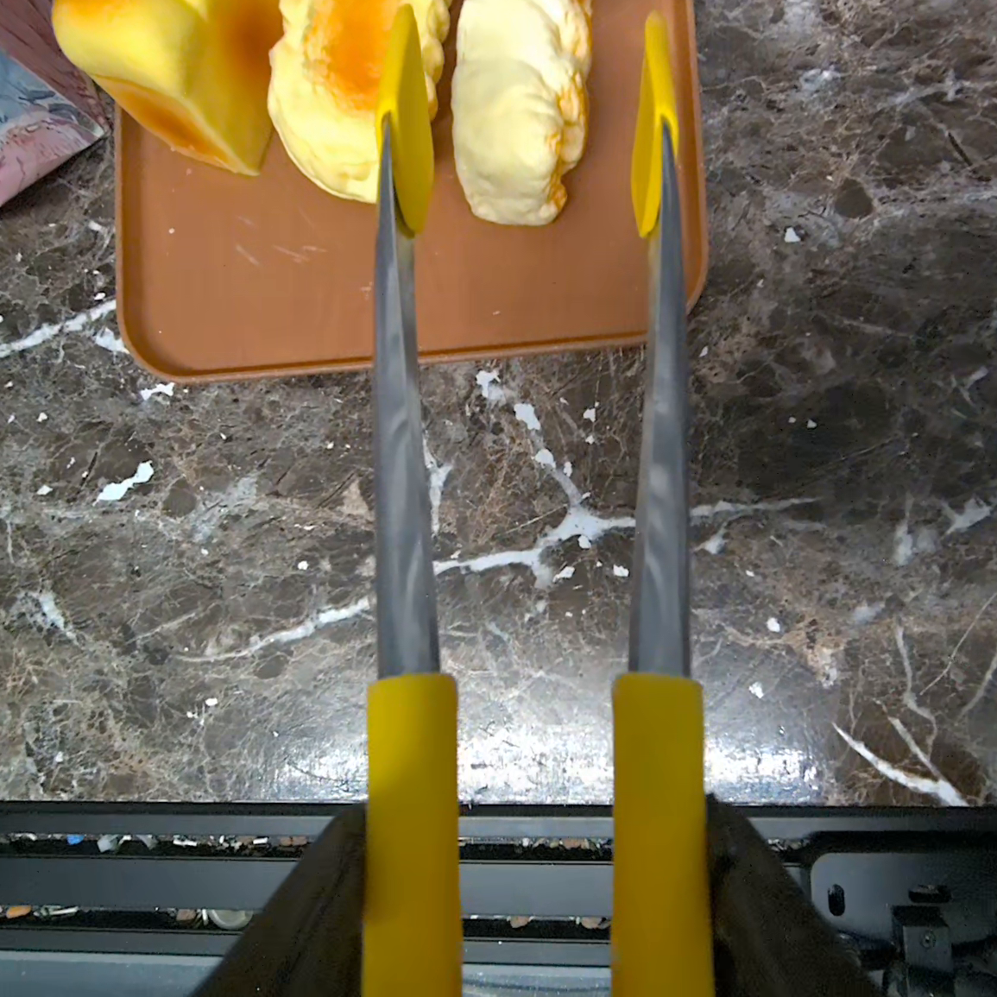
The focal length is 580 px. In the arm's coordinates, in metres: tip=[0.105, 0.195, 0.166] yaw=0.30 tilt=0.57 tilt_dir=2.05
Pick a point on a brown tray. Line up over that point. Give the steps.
Brown tray: at (242, 254)
Where the gripper would land: (576, 657)
Gap right in the image: about -0.158 m
Gap up in the image: about 0.172 m
Image right, in the arm's axes = (cos(yaw), sin(yaw)) = (cos(0.30), sin(0.30)) = (0.955, 0.296)
Image up, in the arm's axes = (-sin(yaw), cos(yaw)) = (-0.296, 0.955)
Move = gap right * image right + gap up * image up = -0.158 * (0.955, 0.296) + 0.172 * (-0.296, 0.955) = (-0.202, 0.117) m
Goal = tip + move = (0.105, 0.195) + (-0.202, 0.117) = (-0.097, 0.312) m
Distance to move = sqrt((-0.202)^2 + 0.117^2) = 0.233 m
Lined up already (within 0.02 m)? 0.233 >= 0.02, so no
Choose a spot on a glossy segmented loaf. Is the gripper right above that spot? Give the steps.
Glossy segmented loaf: at (524, 20)
Where the gripper would land: (576, 657)
Gap right in the image: about -0.016 m
Gap up in the image: about 0.219 m
Image right, in the arm's axes = (cos(yaw), sin(yaw)) = (cos(0.30), sin(0.30)) = (0.955, 0.296)
Image up, in the arm's axes = (-sin(yaw), cos(yaw)) = (-0.296, 0.955)
Move = gap right * image right + gap up * image up = -0.016 * (0.955, 0.296) + 0.219 * (-0.296, 0.955) = (-0.080, 0.204) m
Goal = tip + move = (0.105, 0.195) + (-0.080, 0.204) = (0.025, 0.399) m
Distance to move = sqrt((-0.080)^2 + 0.204^2) = 0.219 m
Lined up (within 0.02 m)? 0.219 >= 0.02, so no
